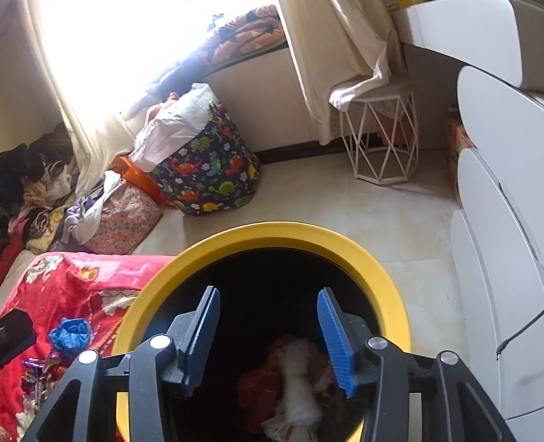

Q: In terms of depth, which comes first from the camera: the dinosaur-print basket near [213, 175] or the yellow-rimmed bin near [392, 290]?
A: The yellow-rimmed bin
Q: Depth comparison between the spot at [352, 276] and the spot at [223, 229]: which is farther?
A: The spot at [223, 229]
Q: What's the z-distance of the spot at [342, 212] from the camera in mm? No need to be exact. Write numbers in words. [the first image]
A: One thousand four millimetres
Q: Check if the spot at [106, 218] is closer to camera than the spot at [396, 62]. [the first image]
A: No
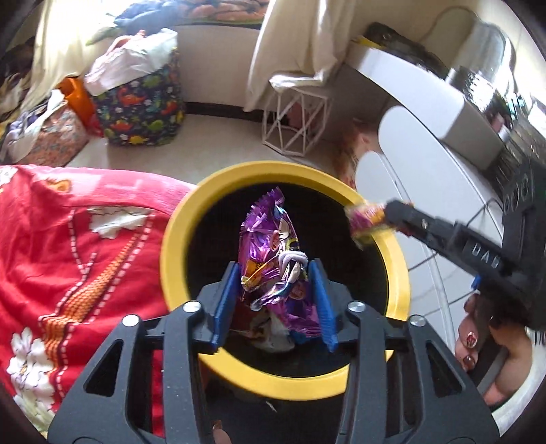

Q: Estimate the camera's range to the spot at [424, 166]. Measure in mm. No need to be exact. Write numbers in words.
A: Four hundred ten millimetres
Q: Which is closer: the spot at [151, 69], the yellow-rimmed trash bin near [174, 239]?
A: The yellow-rimmed trash bin near [174, 239]
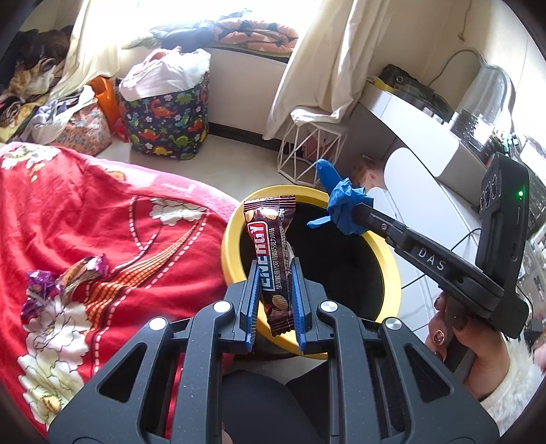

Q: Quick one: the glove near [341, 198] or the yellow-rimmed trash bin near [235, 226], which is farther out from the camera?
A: The yellow-rimmed trash bin
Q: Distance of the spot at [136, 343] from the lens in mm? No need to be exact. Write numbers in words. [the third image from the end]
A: Two hundred nine millimetres
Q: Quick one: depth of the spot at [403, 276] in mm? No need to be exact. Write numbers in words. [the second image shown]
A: Two hundred eight millimetres
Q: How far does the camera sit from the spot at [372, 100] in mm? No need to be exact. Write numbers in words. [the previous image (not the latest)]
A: One thousand seventy-three millimetres
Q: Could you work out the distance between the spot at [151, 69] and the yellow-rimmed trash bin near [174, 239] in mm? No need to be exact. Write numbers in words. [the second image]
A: Nine hundred twenty-seven millimetres
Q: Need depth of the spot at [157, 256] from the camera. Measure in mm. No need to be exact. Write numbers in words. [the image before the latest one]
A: One hundred eighty-six millimetres
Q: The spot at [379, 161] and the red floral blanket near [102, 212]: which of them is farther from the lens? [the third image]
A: The spot at [379, 161]
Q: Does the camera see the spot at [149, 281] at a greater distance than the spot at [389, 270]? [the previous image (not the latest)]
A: No
